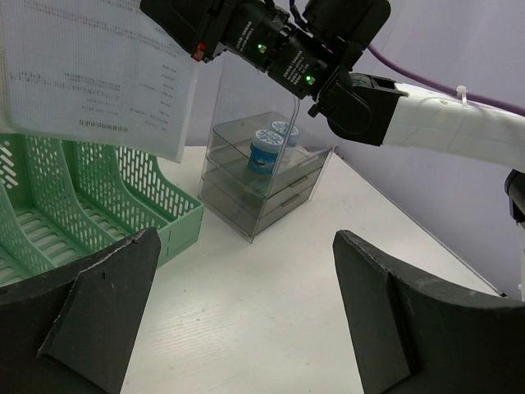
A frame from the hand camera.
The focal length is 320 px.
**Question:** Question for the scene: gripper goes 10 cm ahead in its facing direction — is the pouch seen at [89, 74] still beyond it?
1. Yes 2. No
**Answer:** 1.

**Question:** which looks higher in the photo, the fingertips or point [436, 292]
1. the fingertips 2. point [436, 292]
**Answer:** 1.

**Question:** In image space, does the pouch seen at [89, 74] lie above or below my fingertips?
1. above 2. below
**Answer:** 1.

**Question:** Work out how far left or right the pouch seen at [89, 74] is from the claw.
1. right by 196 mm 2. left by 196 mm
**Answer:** 2.

